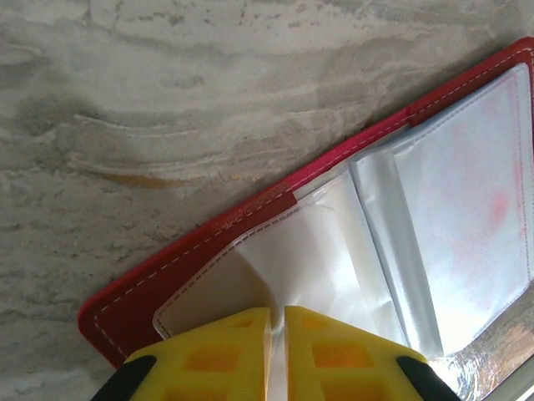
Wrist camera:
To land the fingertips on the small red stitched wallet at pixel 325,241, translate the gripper 1.4 centimeters right, 2.0 centimeters up and 1.2 centimeters forward.
